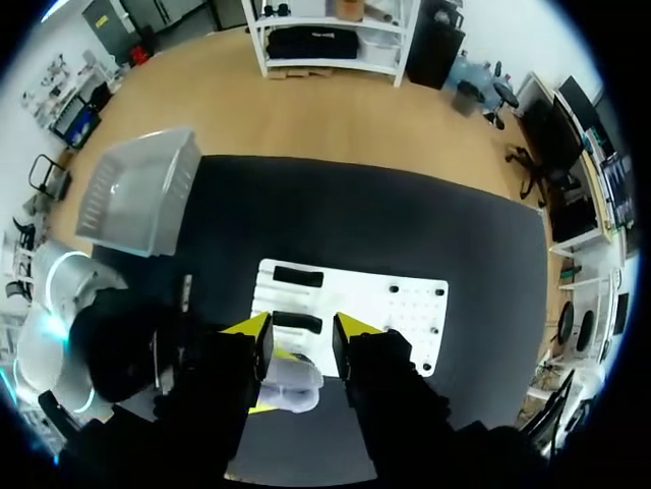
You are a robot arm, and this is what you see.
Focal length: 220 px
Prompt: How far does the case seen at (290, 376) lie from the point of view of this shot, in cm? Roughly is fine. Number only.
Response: 11

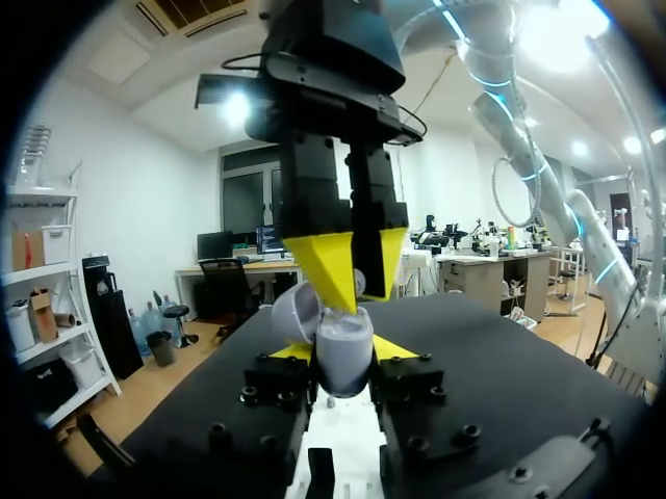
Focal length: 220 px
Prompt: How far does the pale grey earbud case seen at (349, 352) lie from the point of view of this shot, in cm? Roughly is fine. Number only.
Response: 8

